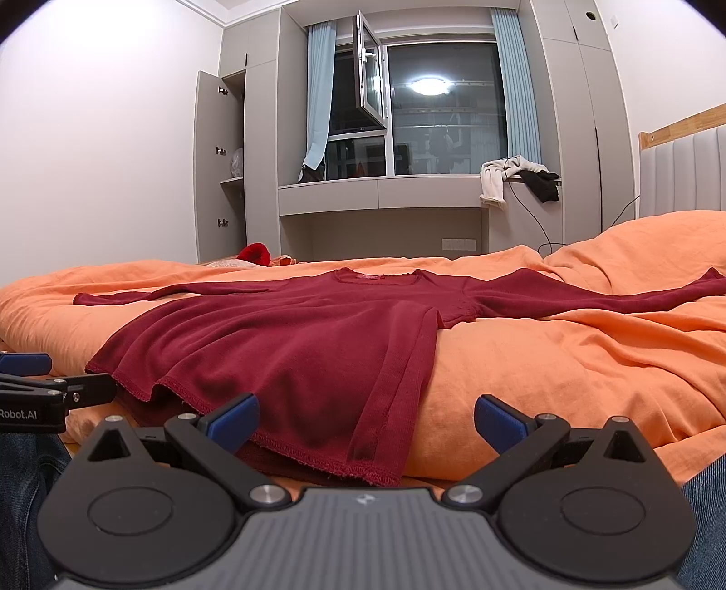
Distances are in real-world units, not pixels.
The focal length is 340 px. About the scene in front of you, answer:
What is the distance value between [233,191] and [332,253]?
3.144 feet

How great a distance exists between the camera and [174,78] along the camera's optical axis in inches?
62.62

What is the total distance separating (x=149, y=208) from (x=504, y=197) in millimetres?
2142

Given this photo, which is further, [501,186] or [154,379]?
[501,186]

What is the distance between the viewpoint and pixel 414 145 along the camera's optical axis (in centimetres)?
256.3

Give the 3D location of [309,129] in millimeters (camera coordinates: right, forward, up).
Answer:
(-468, 2328, 1487)

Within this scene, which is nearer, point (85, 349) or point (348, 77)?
point (85, 349)

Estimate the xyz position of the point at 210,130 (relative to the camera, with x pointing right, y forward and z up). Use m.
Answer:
(-1.183, 2.036, 1.408)

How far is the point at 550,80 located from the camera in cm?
149.5

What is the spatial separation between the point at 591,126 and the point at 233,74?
257.6 centimetres

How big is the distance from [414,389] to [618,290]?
44.9 cm

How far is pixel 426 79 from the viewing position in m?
2.37

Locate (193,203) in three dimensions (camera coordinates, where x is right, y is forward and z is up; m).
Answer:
(-1.222, 2.019, 0.805)

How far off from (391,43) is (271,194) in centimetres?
176.2

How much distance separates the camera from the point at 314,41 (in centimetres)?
213.1

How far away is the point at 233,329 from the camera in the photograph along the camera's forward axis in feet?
0.99

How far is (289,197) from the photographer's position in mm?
2114

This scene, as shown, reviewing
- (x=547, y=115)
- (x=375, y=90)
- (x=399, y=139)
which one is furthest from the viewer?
(x=399, y=139)

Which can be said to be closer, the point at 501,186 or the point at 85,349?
the point at 85,349

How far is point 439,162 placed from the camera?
256.6cm

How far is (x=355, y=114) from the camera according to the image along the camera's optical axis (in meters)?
2.48

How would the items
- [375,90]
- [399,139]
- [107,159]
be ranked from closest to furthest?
[107,159] < [375,90] < [399,139]

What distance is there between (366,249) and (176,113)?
70.09 inches
